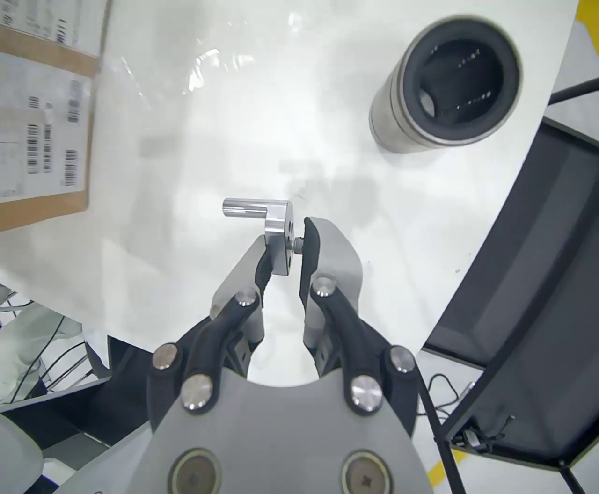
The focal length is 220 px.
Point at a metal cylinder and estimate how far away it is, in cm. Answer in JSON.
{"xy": [452, 90], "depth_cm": 11.0}
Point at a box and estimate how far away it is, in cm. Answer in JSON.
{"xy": [61, 134], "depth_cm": 17.2}
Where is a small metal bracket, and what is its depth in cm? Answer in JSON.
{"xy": [277, 213], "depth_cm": 11.3}
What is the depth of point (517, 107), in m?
0.132
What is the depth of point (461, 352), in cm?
77.4
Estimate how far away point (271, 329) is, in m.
0.226
